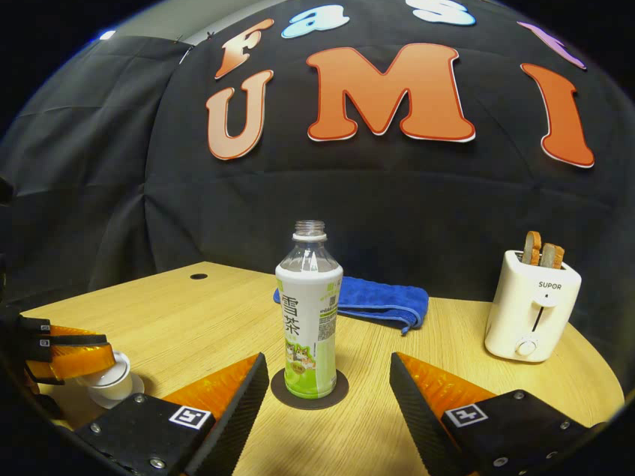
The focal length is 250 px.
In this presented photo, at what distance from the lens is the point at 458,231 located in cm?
40.9

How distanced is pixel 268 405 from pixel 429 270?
40.6 centimetres

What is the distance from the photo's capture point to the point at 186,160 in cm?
72.0

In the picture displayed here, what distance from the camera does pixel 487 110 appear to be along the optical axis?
311mm

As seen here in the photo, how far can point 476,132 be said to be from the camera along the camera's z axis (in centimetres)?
33.8

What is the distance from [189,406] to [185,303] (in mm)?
452

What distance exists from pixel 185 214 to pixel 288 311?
29.30 inches

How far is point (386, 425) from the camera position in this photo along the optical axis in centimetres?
16.3

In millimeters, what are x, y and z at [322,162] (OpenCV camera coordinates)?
(10, -187, 504)

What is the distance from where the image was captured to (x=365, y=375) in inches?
9.95

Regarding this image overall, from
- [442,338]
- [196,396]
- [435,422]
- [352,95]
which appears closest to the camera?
[435,422]

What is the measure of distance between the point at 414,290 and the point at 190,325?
1.438 feet

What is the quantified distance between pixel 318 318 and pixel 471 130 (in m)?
0.45

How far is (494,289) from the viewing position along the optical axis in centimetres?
40.9

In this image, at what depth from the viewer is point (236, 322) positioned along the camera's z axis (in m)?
0.39

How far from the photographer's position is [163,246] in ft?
2.86

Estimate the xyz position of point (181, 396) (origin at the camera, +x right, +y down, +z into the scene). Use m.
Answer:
(-0.065, 0.081, 0.075)

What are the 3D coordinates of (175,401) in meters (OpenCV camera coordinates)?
(-0.065, 0.081, 0.070)

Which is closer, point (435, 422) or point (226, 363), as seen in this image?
point (435, 422)

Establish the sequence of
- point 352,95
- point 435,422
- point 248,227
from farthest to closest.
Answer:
point 248,227, point 352,95, point 435,422

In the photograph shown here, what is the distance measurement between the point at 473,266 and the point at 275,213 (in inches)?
18.50

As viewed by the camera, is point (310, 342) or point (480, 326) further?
point (480, 326)

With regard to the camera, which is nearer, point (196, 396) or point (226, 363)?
point (196, 396)
